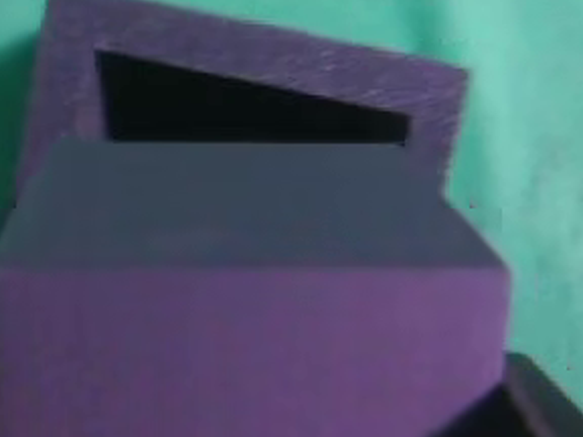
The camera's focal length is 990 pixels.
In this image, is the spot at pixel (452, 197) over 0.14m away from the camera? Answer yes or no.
Yes.

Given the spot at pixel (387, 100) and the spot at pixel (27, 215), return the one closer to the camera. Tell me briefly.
The closer one is the spot at pixel (27, 215).

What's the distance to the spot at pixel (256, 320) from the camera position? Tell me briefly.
Somewhere near 0.11m.

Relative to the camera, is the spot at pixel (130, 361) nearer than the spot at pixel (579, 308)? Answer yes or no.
Yes.

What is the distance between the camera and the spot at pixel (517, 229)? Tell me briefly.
Close to 0.27m.

